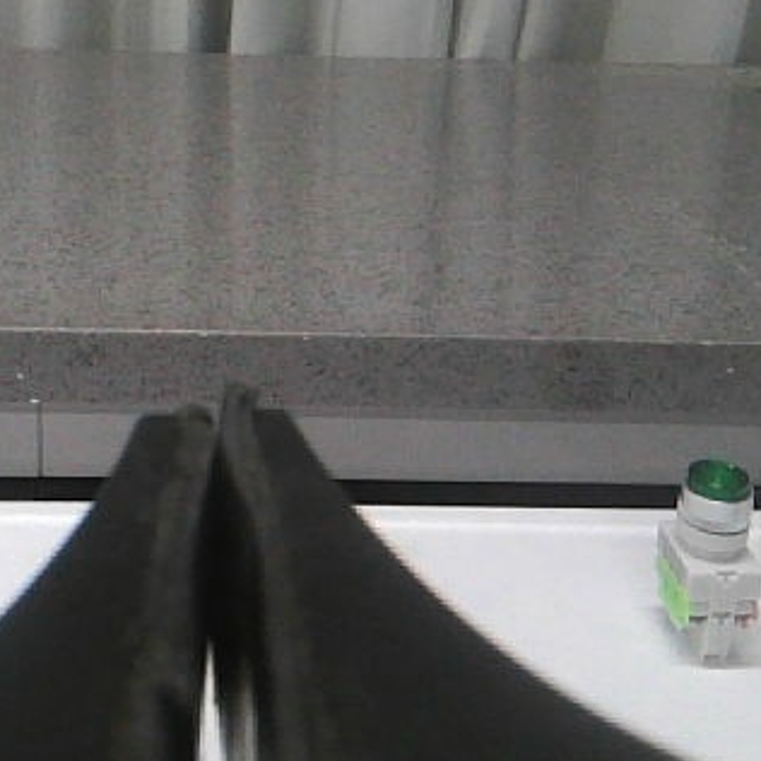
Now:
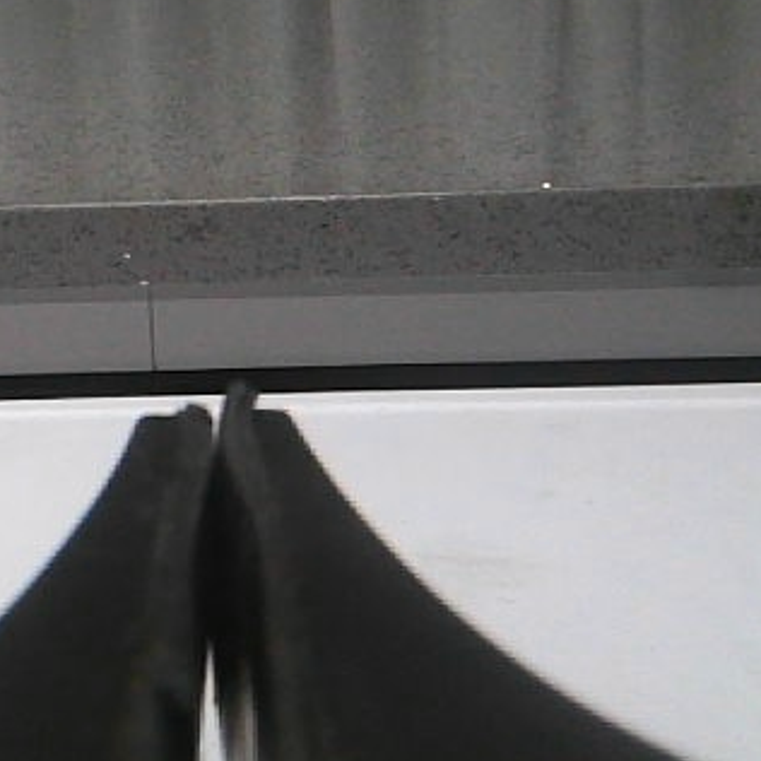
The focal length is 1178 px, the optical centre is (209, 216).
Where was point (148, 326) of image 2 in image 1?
[35, 436]
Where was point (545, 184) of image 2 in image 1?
[403, 328]
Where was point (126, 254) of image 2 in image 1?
[19, 374]
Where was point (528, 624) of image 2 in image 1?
hidden
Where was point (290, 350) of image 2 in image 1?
hidden
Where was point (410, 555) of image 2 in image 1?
hidden
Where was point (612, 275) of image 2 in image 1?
[458, 412]
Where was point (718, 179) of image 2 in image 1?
[552, 332]
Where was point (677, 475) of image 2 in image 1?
[502, 602]
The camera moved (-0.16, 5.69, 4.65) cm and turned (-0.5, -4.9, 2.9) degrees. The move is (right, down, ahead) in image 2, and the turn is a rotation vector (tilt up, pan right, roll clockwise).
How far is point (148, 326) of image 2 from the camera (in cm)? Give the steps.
In image 1: (35, 436)
Lens distortion: small
Without the rotation = (35, 436) rotated by (0.5, 4.9, -2.9) degrees = (148, 429)
Disparity in y = 429 − 326 = 103 px
Pixels from centre = 429 − 216 = 213 px
Depth = (focal length × move down − pixels from centre × move ahead) ÷ disparity = (1178 × 5.69 − 213 × 4.65) ÷ 103 = (6702.82 − 990.45) ÷ 103 = 5712.37 ÷ 103 = 55.5 cm
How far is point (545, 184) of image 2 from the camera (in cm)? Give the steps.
In image 1: (403, 328)
Lens distortion: small
Without the rotation = (403, 328) rotated by (0.5, 4.9, -2.9) degrees = (513, 307)
Disparity in y = 307 − 184 = 123 px
Pixels from centre = 307 − 216 = 91 px
Depth = (focal length × move down − pixels from centre × move ahead) ÷ disparity = (1178 × 5.69 − 91 × 4.65) ÷ 123 = (6702.82 − 423.15) ÷ 123 = 6279.67 ÷ 123 = 51.1 cm
